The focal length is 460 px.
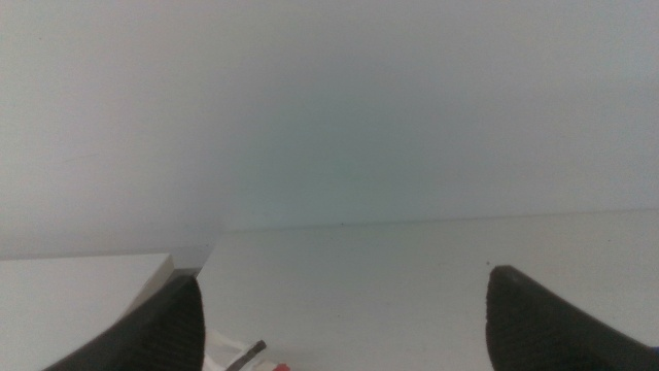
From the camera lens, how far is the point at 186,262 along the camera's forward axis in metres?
0.701

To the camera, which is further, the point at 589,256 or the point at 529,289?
the point at 589,256

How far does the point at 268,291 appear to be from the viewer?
52.7 centimetres

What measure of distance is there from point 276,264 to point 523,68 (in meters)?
0.389

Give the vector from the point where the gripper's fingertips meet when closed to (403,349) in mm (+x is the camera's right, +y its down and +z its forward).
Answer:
(57, 115, 294)

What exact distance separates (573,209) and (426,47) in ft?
0.991

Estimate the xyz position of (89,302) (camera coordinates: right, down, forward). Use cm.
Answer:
(-28.1, 13.1, 53.6)

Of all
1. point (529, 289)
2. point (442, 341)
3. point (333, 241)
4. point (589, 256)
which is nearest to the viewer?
point (529, 289)

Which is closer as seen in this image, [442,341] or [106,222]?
[442,341]

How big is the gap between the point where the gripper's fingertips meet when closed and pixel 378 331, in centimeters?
34.0

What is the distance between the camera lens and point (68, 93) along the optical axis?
619mm

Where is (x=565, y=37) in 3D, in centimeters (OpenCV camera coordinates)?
(27.5, -17.9, 55.7)

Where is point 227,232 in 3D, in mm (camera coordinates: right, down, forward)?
(-159, 66, 687)

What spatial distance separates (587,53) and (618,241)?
23.1 cm

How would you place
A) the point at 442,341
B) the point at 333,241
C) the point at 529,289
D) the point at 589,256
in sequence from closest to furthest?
1. the point at 529,289
2. the point at 442,341
3. the point at 589,256
4. the point at 333,241

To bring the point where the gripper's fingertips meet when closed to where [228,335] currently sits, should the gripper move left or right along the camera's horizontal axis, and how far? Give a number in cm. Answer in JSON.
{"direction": "left", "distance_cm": 10.7}

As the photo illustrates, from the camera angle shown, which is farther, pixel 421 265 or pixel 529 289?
pixel 421 265

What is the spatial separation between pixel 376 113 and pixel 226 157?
0.702ft

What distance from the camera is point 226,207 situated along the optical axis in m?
0.671

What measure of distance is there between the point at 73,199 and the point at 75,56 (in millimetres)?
206

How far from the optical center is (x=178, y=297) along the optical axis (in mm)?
103

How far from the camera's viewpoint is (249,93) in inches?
23.90

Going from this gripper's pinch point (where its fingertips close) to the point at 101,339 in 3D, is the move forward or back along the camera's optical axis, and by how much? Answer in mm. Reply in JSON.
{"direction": "back", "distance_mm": 33}

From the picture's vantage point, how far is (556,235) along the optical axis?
59.7cm

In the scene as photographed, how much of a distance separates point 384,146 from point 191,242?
0.321 meters

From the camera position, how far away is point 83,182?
2.187ft

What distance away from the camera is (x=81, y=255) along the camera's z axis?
28.09 inches
